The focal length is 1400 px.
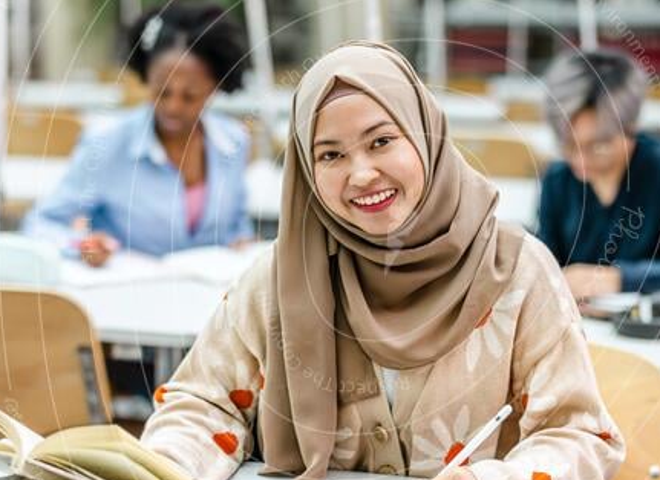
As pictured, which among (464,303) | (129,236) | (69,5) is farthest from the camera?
(69,5)

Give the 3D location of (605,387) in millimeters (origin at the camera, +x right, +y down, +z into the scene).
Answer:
(382, 205, 1920)

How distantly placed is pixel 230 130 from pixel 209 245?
1.25 ft

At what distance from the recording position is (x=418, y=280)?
1.69 metres

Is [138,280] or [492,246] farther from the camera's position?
[138,280]

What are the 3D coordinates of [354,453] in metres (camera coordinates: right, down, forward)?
(0.03, 0.27, 1.76)

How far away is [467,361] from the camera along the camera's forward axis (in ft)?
5.67

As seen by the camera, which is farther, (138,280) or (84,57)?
(84,57)

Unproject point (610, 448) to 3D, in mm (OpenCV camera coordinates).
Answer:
(337, 251, 1661)

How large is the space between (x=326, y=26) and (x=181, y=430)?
24.2 feet

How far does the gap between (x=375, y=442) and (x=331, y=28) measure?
7.26 meters

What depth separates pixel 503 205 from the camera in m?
3.89

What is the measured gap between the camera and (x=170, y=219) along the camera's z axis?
3345 millimetres

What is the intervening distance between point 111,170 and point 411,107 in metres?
1.83

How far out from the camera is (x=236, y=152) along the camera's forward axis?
3.58 metres

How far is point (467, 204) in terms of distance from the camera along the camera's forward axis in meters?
1.69

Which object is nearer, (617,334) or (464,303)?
(464,303)

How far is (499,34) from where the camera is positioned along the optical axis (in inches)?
446

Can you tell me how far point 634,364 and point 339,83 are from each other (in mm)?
614

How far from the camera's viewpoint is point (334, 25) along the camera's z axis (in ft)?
28.6

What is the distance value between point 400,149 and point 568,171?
1.45 meters

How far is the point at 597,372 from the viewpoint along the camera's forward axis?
6.39 ft

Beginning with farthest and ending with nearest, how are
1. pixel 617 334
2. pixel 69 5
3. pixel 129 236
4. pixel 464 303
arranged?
pixel 69 5 > pixel 129 236 > pixel 617 334 > pixel 464 303
